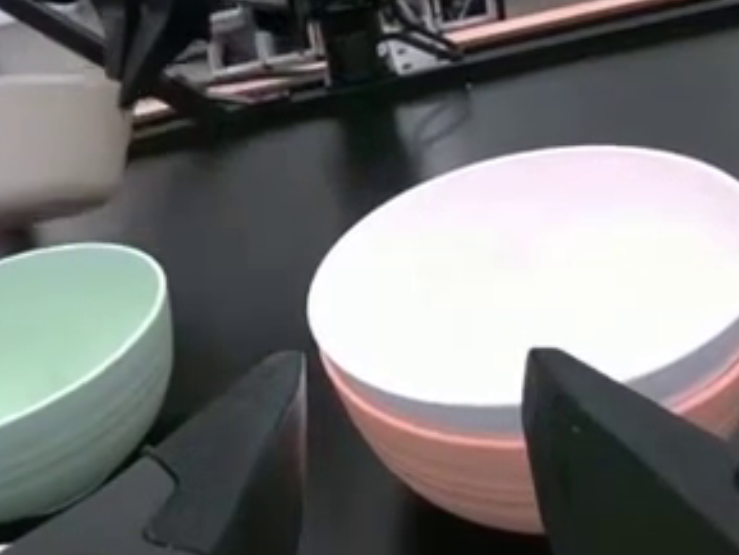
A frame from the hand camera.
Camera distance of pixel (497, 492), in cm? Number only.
23.7
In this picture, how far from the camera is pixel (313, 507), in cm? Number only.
30.2
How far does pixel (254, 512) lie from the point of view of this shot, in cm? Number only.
7.1
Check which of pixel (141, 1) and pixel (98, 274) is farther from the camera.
pixel (141, 1)
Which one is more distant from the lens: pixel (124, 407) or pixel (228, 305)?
pixel (228, 305)
